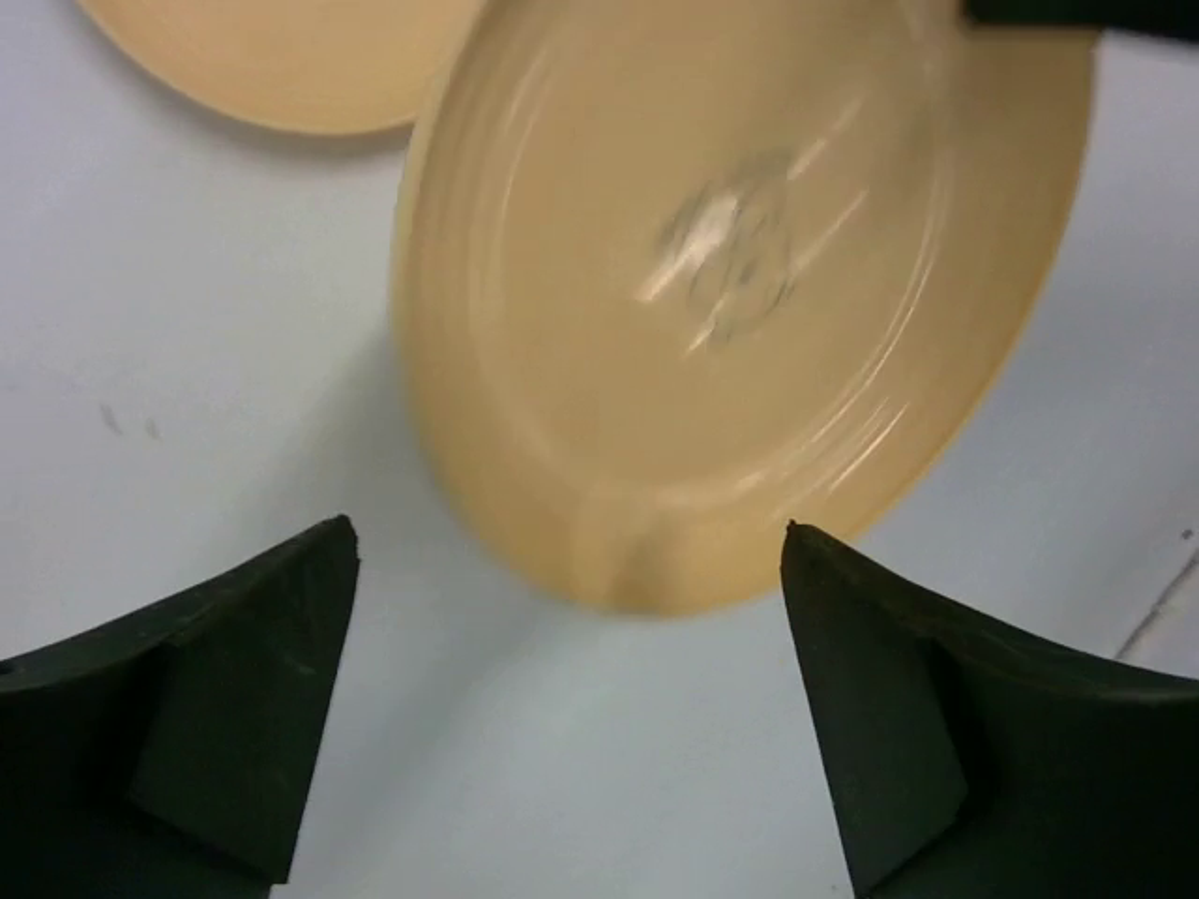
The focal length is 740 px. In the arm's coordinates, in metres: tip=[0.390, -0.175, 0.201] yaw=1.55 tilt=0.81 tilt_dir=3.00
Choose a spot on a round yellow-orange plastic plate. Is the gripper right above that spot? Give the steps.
Round yellow-orange plastic plate: at (789, 317)
Spot straight below the gripper: (539, 463)
Offset right in the picture ≈ 0.070 m
Offset up in the picture ≈ 0.052 m
Picture right, in the arm's axes = (cos(yaw), sin(yaw)) = (cos(1.55), sin(1.55)) = (0.021, 1.000)
Picture up, in the arm's axes = (-sin(yaw), cos(yaw)) = (-1.000, 0.021)
Move = offset right × picture right + offset up × picture up = 0.070 × (0.021, 1.000) + 0.052 × (-1.000, 0.021) = (-0.051, 0.071) m
New position = tip + move = (0.390, -0.175) + (-0.051, 0.071) = (0.339, -0.104) m
Distance to move = √((-0.051)² + 0.071²) = 0.087 m
Lined up (within 0.02 m)? 0.087 ≥ 0.02, so no
